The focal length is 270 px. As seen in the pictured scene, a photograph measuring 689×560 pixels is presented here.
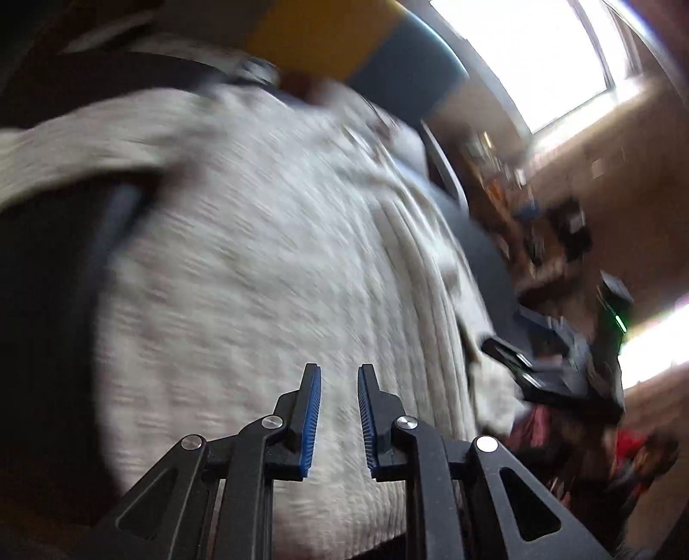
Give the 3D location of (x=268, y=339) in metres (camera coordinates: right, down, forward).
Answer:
(-0.053, 0.031, 0.192)

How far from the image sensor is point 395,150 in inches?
29.31

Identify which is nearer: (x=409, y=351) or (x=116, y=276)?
(x=116, y=276)

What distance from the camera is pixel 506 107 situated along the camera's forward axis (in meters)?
1.000

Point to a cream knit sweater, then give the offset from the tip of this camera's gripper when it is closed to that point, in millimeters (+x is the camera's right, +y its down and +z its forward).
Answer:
(267, 268), offset (-59, -59, 78)

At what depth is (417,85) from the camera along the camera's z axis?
28.69 inches

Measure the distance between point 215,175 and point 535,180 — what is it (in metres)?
1.827

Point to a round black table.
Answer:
[47, 302]

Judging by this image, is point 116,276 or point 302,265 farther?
point 302,265

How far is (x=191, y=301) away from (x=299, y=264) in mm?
101

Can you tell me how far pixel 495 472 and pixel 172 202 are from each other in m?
0.262

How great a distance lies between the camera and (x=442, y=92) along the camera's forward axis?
2.486ft

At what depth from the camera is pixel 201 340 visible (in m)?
0.162

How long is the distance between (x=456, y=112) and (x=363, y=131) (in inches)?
32.80

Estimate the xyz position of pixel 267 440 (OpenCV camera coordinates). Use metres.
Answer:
(-0.022, 0.042, 0.068)

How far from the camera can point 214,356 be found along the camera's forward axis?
0.163 m

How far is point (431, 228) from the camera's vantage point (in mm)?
444

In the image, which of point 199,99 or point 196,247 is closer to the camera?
point 196,247

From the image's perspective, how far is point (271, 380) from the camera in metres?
0.182
